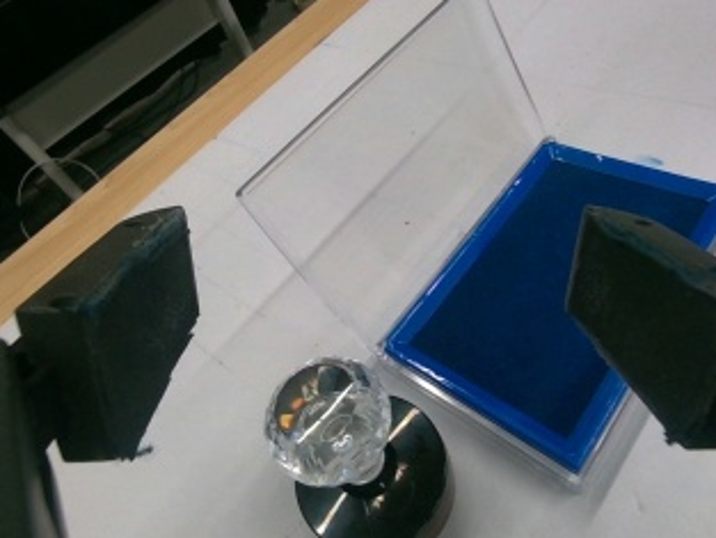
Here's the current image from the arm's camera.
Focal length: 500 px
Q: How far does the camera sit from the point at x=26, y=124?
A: About 137.5 centimeters
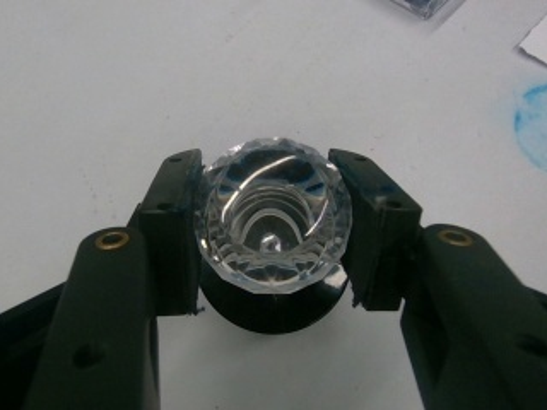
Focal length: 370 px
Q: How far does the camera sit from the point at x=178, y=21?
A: About 20.6 centimeters
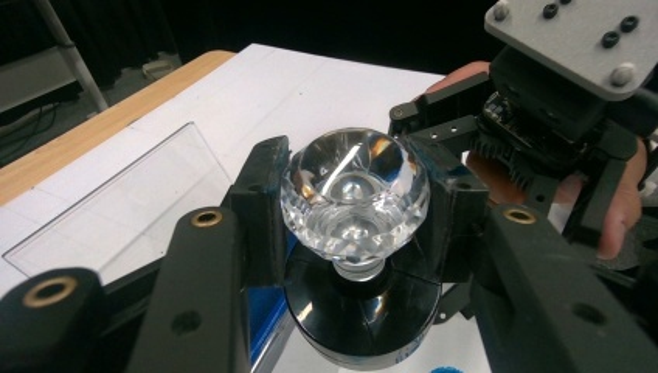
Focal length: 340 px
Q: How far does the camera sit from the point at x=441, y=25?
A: About 71.0 centimeters
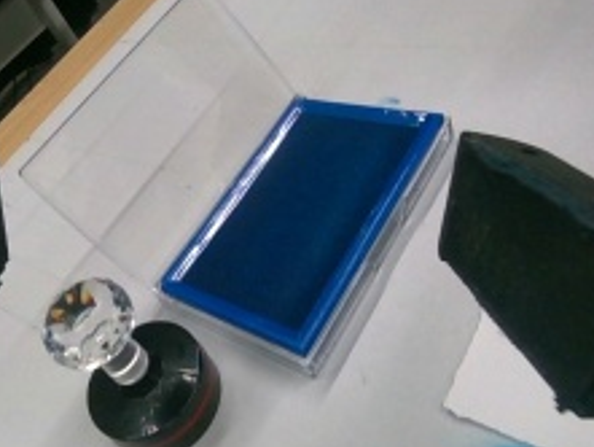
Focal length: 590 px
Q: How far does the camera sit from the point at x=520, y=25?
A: About 33.1 centimeters
